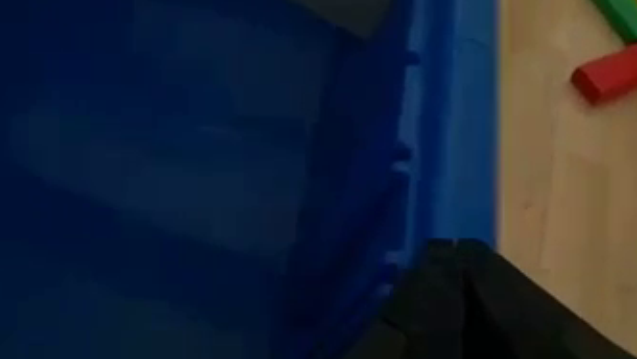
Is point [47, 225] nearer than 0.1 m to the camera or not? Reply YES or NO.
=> NO.
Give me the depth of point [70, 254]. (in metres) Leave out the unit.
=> 0.23
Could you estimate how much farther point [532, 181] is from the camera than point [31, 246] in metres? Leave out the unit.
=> 0.13
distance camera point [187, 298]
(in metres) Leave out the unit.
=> 0.23
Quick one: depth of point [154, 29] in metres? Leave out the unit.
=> 0.28
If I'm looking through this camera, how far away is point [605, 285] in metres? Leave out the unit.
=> 0.33
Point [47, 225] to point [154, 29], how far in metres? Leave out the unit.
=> 0.10
